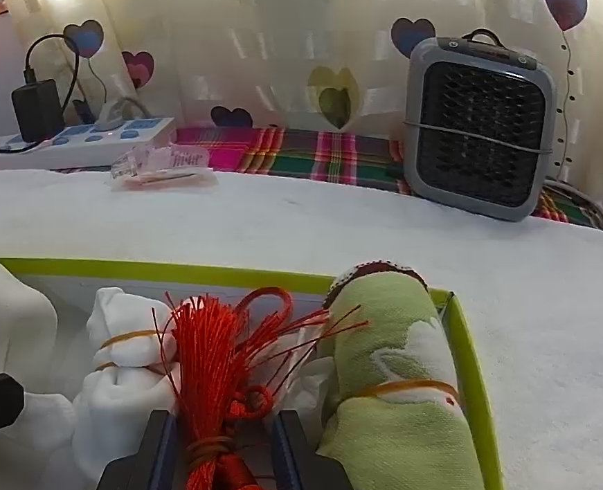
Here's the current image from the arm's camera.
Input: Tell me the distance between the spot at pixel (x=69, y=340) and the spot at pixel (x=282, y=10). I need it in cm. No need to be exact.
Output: 37 cm
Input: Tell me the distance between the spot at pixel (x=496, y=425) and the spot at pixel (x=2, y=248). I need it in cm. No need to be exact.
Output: 31 cm
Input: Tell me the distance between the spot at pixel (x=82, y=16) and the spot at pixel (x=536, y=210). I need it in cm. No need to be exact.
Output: 49 cm
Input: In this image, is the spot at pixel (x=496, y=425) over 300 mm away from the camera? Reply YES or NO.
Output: NO
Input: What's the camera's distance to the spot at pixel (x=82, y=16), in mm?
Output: 371 mm
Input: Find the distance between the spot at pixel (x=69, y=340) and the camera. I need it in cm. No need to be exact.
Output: 17 cm
